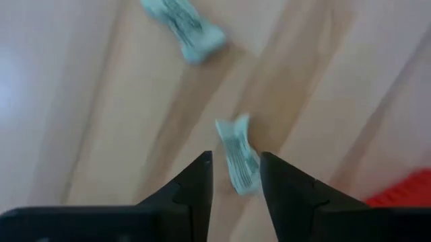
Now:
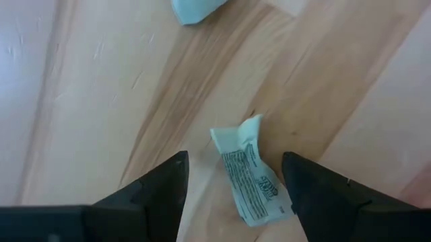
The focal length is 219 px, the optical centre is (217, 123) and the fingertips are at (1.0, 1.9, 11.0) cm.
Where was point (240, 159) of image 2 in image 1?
[235, 144]
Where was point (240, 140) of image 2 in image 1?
[235, 131]
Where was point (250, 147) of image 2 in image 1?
[242, 136]
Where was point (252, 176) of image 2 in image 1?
[243, 156]
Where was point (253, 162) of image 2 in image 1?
[244, 146]
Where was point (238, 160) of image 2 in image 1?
[233, 145]
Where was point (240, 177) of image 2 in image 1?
[234, 156]
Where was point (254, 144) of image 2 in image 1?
[244, 135]
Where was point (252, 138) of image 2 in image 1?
[243, 131]
